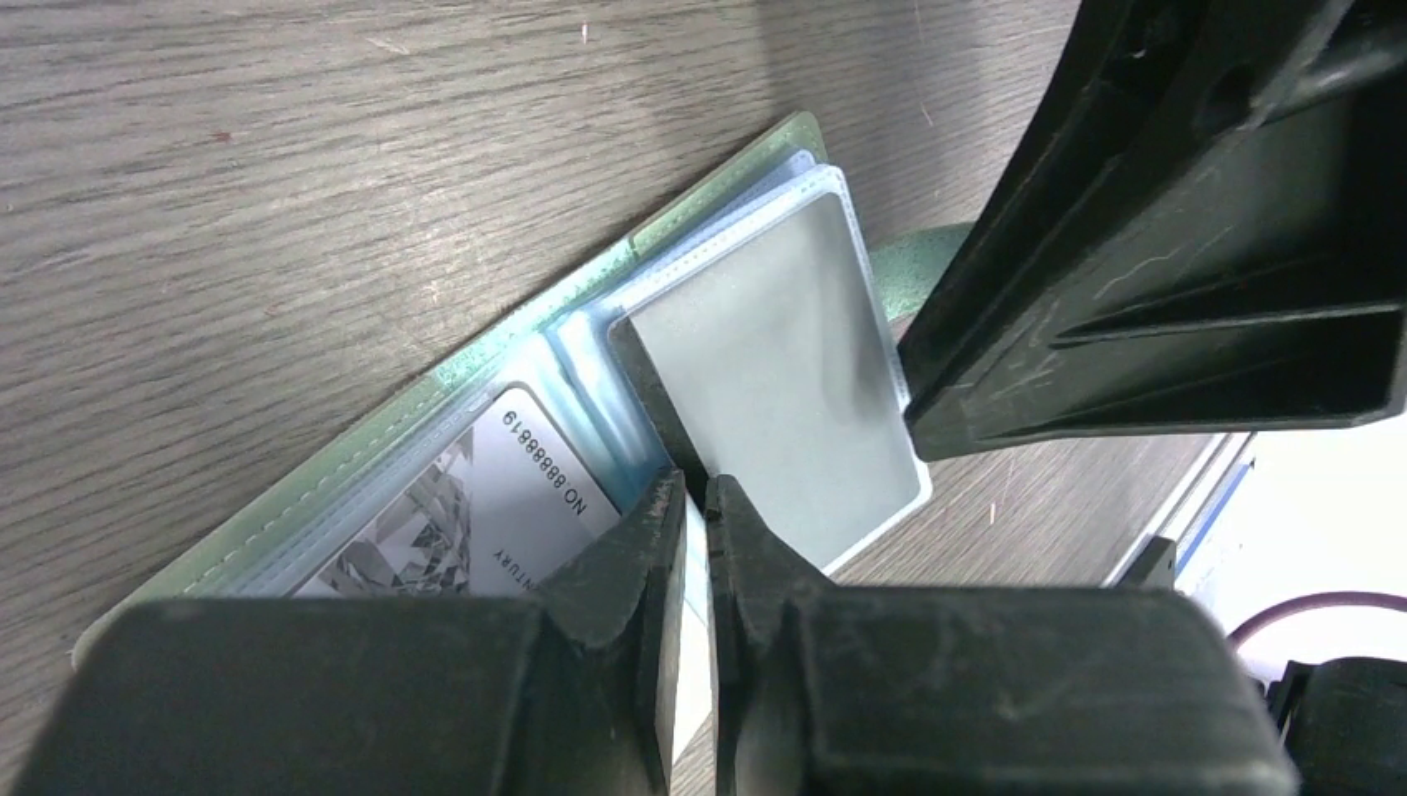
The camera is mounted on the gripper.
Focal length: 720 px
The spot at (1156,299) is 73 millimetres above the table.
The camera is 116 millimetres above the table.
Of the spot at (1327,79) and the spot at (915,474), the spot at (915,474) is lower.
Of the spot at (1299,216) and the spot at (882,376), the spot at (882,376) is lower.
